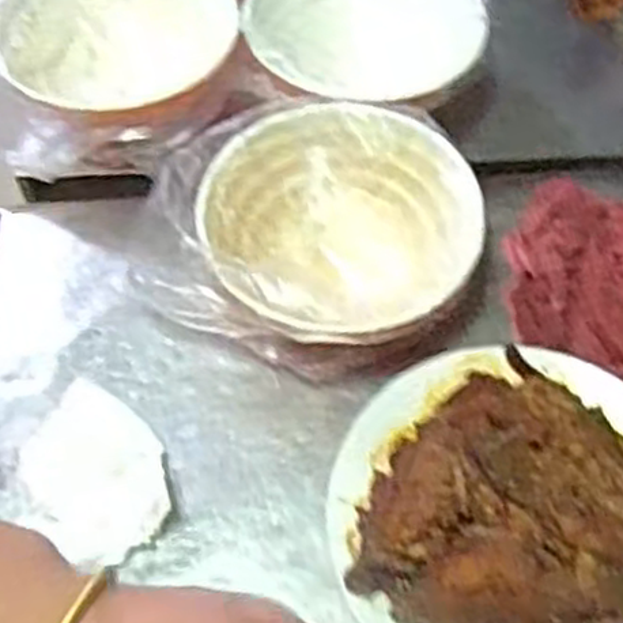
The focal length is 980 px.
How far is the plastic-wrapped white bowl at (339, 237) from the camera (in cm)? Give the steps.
Endpoints: (195, 236), (487, 236)
Actual size ≈ 19.8 cm
Size in pixels = 487 - 195 = 292 px
Depth = focal length × actual size / size in pixels = 980 × 19.8 / 292 = 66.5 cm
